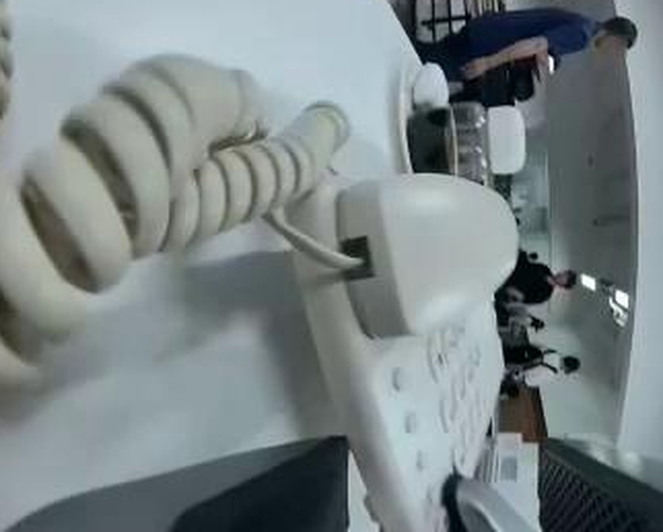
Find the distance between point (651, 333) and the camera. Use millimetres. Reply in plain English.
Point (651, 333) appears at a camera distance of 1786 mm.
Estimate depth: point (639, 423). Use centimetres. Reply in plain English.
Point (639, 423) lies at roughly 184.7 cm from the camera.
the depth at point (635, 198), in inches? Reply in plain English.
Measured from the camera, point (635, 198) is 72.6 in away.
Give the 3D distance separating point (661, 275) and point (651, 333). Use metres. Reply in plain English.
The vector from point (661, 275) to point (651, 333) has a length of 0.576 m.
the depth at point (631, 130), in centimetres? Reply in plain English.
From the viewpoint of this photo, point (631, 130) is 181.4 cm away.
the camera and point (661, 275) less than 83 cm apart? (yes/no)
no
